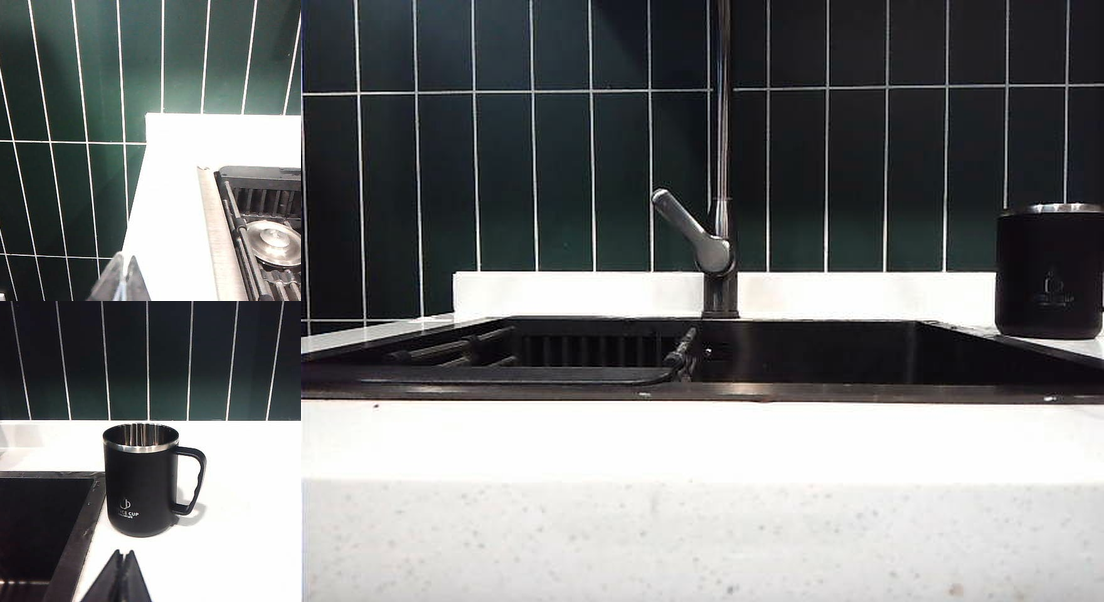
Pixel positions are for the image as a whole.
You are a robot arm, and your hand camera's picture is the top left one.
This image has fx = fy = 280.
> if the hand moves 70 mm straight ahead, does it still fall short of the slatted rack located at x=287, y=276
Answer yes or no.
Yes.
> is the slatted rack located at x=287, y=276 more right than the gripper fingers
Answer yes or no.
Yes.
